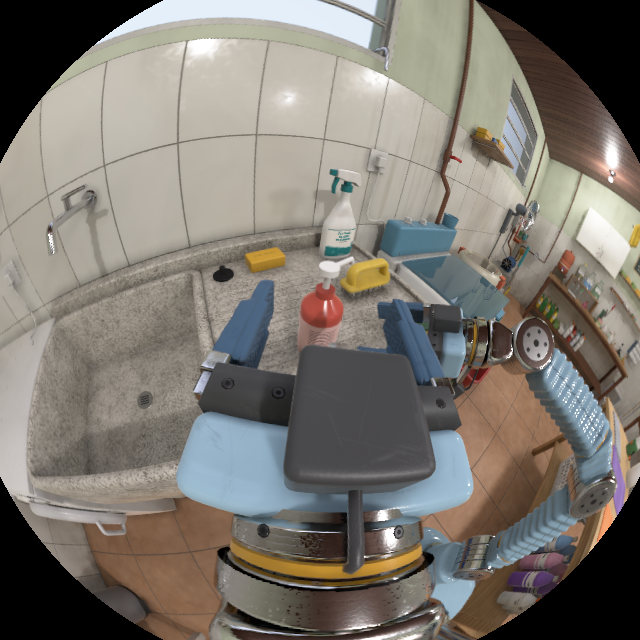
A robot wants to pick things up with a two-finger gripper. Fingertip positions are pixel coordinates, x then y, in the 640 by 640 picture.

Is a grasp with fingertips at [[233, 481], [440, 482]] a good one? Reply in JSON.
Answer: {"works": true}

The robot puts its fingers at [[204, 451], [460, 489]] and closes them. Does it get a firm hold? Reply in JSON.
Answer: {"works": true}

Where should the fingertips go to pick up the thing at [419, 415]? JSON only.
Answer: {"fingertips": [[235, 481], [439, 478]]}

